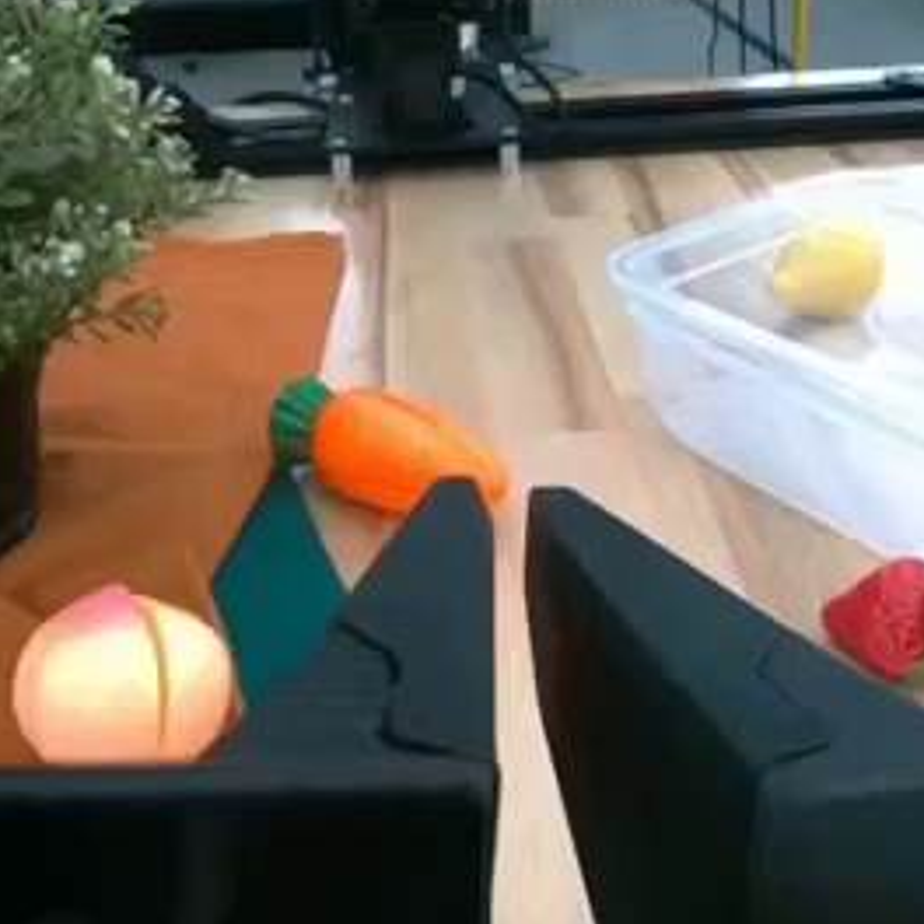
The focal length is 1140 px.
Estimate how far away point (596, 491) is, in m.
0.402
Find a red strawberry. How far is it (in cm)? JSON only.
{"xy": [908, 628], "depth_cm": 30.1}
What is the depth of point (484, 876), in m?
0.038
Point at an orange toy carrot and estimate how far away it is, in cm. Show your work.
Pixel: (376, 439)
Endpoints: (368, 505), (408, 400)
Span in the image = √((408 − 368)² + (505 − 400)²) = 112 px
Physical span ≈ 3.9 cm
Depth = focal length × physical span / span in the image = 1140 × 3.9 / 112 = 39.7 cm
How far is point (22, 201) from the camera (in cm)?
29.8
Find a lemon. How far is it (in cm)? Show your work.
Pixel: (827, 271)
Endpoints: (775, 271), (883, 271)
Span in the image = 883 − 775 = 108 px
Physical span ≈ 4.8 cm
Depth = focal length × physical span / span in the image = 1140 × 4.8 / 108 = 50.7 cm
